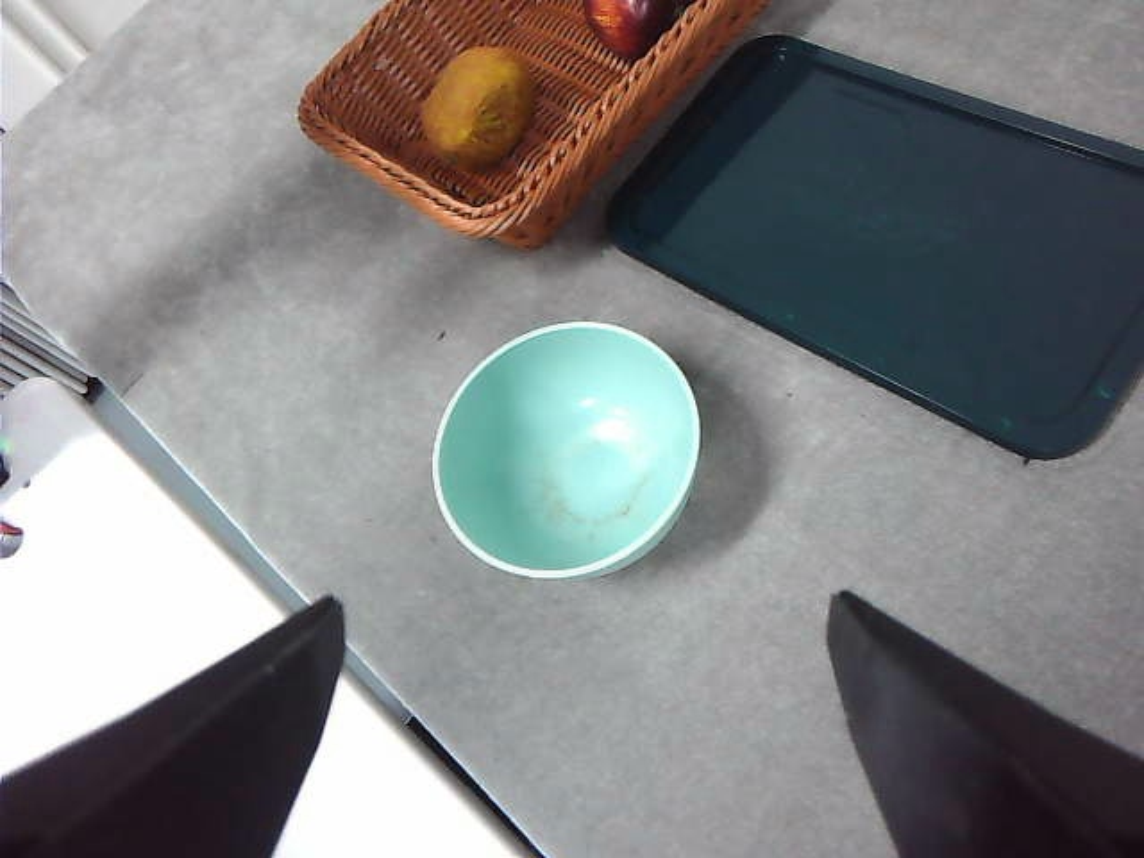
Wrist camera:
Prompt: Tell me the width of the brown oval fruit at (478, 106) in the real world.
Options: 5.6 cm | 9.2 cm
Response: 5.6 cm

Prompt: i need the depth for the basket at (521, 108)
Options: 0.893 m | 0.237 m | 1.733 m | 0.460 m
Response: 0.460 m

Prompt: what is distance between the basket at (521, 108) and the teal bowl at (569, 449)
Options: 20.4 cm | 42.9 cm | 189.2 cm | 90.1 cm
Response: 20.4 cm

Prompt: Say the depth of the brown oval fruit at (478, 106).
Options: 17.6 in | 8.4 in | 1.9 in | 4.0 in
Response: 17.6 in

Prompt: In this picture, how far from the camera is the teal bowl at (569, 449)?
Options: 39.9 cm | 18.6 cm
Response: 39.9 cm

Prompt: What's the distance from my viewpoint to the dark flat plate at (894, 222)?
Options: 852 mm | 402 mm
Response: 402 mm

